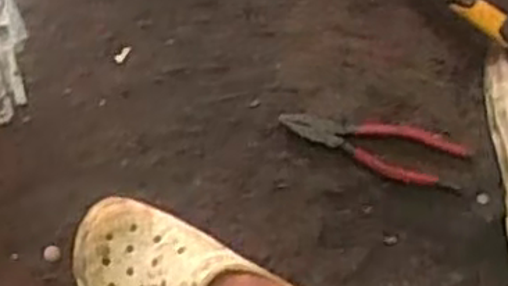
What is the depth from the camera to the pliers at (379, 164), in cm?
83.9
